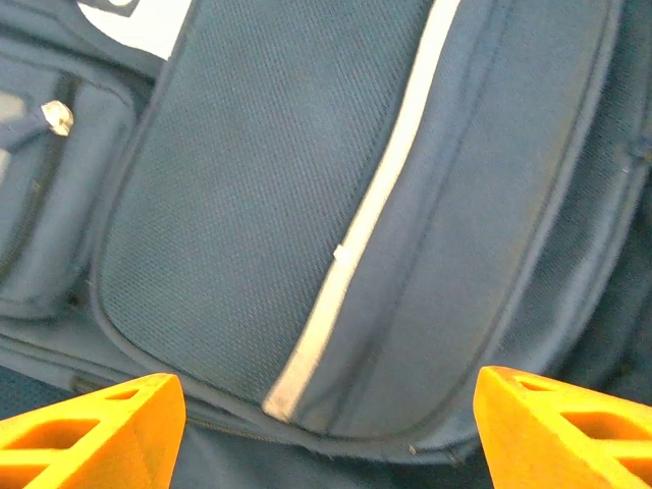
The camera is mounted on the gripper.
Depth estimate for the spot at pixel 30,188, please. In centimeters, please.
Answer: 18.1cm
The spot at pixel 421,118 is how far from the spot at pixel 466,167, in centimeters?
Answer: 2.3cm
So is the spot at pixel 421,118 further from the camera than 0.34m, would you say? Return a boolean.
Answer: false
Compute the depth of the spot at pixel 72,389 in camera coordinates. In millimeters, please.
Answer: 158mm
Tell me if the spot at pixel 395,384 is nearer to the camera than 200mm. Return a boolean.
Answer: true
